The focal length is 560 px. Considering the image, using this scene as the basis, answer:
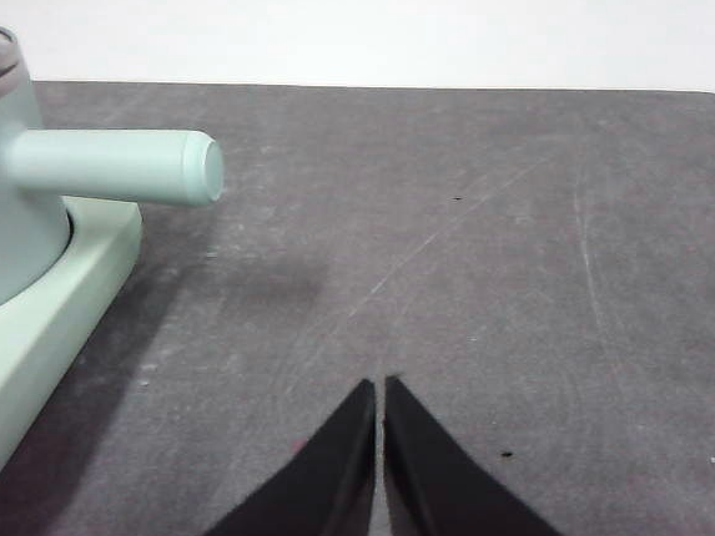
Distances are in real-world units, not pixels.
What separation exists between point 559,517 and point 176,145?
21.3 cm

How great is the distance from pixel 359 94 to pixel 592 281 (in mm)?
402

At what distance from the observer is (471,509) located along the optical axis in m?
0.073

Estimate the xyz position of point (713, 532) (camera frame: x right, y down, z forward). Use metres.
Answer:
(0.139, 0.104, 0.216)

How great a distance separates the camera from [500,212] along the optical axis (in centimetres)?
42.9

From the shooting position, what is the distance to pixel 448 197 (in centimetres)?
44.9

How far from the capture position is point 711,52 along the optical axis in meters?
0.650

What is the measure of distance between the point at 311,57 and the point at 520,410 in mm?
534

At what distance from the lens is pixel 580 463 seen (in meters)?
0.244

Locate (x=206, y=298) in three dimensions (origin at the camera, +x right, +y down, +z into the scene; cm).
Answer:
(-9.0, 1.8, 34.1)

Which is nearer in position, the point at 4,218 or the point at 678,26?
the point at 4,218

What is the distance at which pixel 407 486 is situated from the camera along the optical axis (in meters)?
0.091

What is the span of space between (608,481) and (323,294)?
0.596 feet

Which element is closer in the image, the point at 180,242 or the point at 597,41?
the point at 180,242

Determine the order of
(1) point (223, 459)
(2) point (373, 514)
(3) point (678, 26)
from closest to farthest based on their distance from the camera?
(2) point (373, 514) → (1) point (223, 459) → (3) point (678, 26)

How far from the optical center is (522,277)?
358mm

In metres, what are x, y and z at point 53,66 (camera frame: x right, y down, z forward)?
(-0.366, -0.243, 0.690)

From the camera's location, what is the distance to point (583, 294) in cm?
34.2

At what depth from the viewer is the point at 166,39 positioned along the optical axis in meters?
0.671

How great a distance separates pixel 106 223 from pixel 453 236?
224 mm

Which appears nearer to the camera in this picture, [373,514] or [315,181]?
[373,514]

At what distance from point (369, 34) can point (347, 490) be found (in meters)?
0.652

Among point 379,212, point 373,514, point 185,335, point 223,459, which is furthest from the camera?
point 379,212
